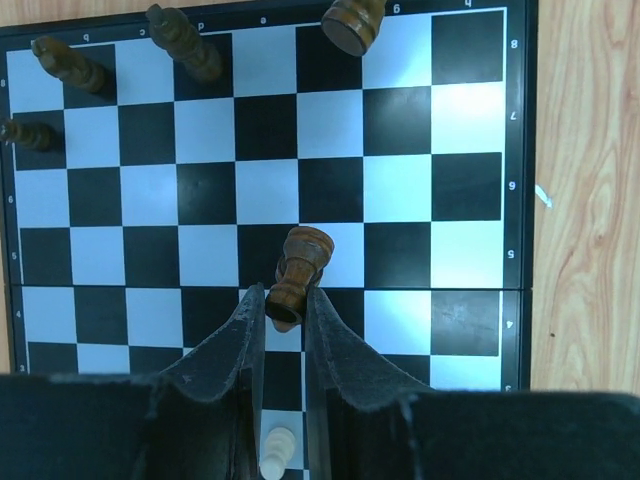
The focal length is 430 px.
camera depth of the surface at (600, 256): 21.9 centimetres
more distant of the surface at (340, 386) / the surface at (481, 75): the surface at (481, 75)
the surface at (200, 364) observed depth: 7.9 centimetres
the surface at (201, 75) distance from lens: 20.6 centimetres
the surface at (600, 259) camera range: 21.9 centimetres
